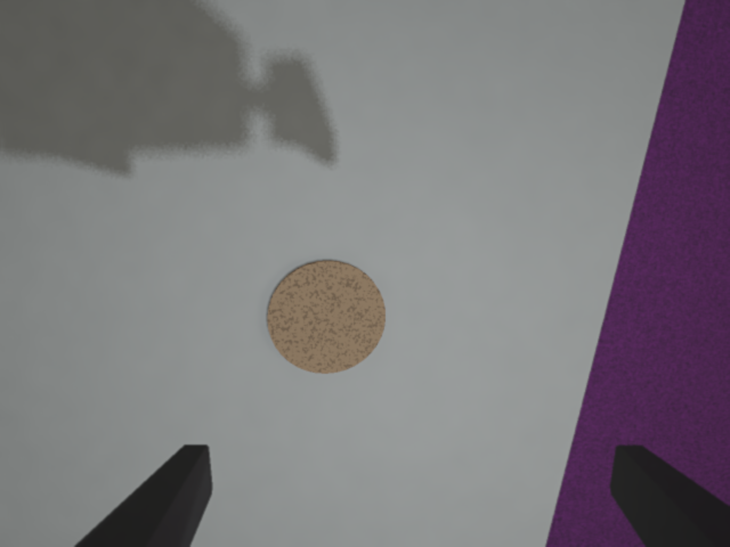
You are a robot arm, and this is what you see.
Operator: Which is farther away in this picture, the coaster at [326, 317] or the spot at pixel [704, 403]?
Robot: The spot at pixel [704, 403]
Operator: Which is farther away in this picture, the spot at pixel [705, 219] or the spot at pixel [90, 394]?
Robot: The spot at pixel [705, 219]
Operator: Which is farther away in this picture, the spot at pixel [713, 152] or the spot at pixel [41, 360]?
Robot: The spot at pixel [713, 152]
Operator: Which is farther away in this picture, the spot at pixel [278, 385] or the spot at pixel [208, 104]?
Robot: The spot at pixel [278, 385]
